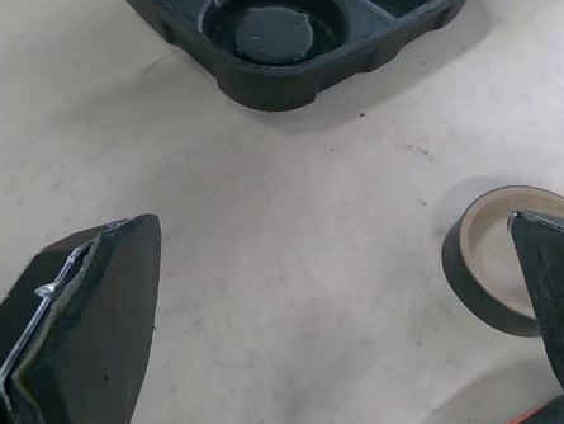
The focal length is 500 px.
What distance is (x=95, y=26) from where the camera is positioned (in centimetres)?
22.2

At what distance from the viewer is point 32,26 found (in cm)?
22.1

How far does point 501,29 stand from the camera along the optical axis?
22.7cm

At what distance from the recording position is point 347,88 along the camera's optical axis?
0.210m

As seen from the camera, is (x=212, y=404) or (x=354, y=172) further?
(x=354, y=172)

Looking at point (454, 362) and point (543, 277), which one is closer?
point (543, 277)

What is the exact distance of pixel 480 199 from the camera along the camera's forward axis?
0.586 feet

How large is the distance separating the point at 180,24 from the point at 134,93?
0.115ft

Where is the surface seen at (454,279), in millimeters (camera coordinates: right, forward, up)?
(58, 172, -23)

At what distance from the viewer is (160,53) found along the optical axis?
0.216 meters

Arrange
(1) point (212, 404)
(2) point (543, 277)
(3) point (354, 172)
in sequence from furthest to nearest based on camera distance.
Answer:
(3) point (354, 172) > (1) point (212, 404) > (2) point (543, 277)

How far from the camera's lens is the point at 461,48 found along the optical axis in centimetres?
22.1

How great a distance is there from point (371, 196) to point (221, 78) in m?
0.076

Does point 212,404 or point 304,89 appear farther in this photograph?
point 304,89

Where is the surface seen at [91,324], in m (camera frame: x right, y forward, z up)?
(-0.026, 0.069, -0.015)

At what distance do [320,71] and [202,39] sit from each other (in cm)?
4.7

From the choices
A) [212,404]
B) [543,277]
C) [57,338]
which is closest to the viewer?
[57,338]

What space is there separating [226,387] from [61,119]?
124mm

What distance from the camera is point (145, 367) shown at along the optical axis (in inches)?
3.57

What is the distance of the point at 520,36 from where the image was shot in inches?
8.89

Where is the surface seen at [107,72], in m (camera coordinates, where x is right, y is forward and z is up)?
(-0.075, 0.210, 0.060)

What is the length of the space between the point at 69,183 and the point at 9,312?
0.134 meters

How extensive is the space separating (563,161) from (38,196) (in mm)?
203
